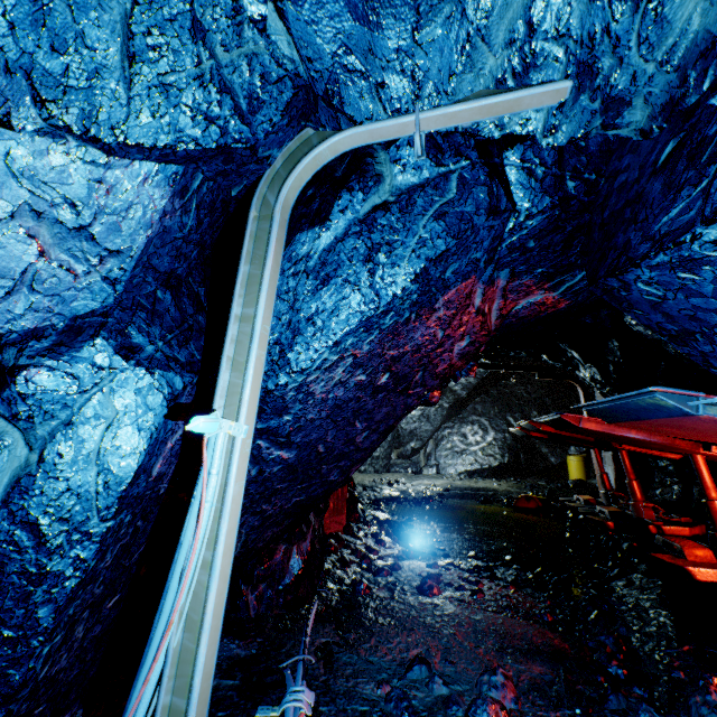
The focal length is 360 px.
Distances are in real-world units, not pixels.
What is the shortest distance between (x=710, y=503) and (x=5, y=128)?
8557 mm

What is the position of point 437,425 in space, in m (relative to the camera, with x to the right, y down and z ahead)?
(3.94, 3.32, 17.88)

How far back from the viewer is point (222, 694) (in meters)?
2.71

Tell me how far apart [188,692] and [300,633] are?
2266mm

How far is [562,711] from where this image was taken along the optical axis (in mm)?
2598

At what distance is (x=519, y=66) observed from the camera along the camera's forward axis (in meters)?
1.74

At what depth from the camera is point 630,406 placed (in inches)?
139

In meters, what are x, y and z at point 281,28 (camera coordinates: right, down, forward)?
(-0.36, -1.54, 1.67)

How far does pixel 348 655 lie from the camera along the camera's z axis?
126 inches

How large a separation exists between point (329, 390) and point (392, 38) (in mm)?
1942

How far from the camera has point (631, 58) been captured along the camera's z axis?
158cm

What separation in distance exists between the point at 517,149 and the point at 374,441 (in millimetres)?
2485

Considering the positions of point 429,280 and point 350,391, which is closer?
point 429,280

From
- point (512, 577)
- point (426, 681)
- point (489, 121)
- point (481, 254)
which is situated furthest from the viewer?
point (512, 577)

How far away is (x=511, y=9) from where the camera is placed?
5.26 ft

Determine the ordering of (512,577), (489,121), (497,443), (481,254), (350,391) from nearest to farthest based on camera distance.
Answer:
1. (489,121)
2. (481,254)
3. (350,391)
4. (512,577)
5. (497,443)

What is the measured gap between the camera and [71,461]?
1.81 meters

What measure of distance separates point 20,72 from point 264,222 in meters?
1.07

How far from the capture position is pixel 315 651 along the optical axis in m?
3.26

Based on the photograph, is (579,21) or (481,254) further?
(481,254)

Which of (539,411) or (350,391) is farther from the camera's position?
(539,411)

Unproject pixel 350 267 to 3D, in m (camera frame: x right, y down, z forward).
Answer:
(-0.05, -0.54, 2.14)

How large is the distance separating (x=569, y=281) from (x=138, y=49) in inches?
121
